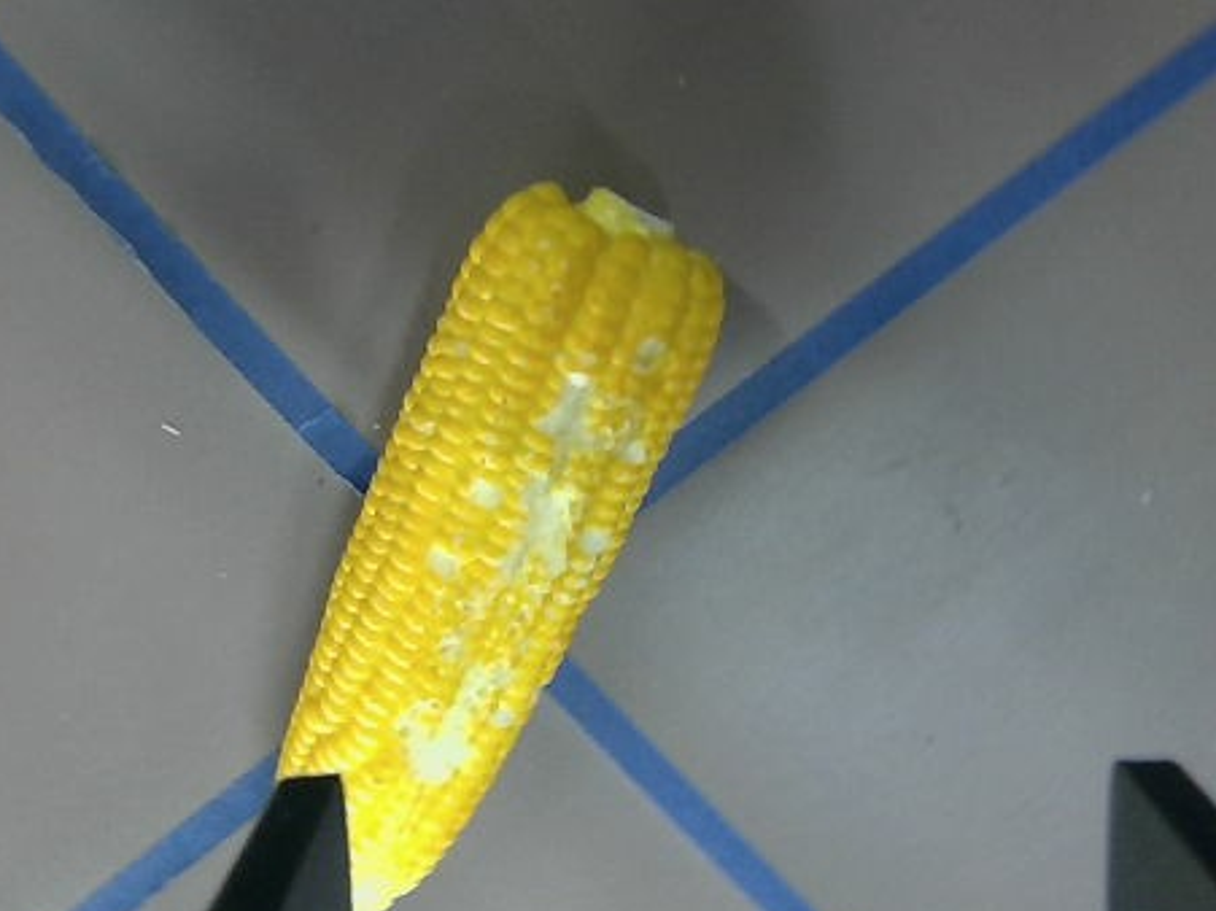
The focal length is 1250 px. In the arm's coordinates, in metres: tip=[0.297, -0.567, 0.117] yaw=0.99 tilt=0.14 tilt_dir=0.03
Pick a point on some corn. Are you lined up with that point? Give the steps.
Corn: at (575, 335)
Spot straight below the gripper: (649, 530)
Gap right in the image ~ -0.014 m
Gap up in the image ~ 0.043 m
Image right, in the arm's axes = (cos(yaw), sin(yaw)) = (cos(0.99), sin(0.99)) = (0.549, 0.836)
Image up, in the arm's axes = (-sin(yaw), cos(yaw)) = (-0.836, 0.549)
Move = gap right * image right + gap up * image up = -0.014 * (0.549, 0.836) + 0.043 * (-0.836, 0.549) = (-0.044, 0.012) m
Target = tip + move = (0.297, -0.567) + (-0.044, 0.012) = (0.253, -0.555) m
Length of the move = sqrt((-0.044)**2 + 0.012**2) = 0.046 m
Lined up (within 0.02 m)? 0.046 >= 0.02, so no
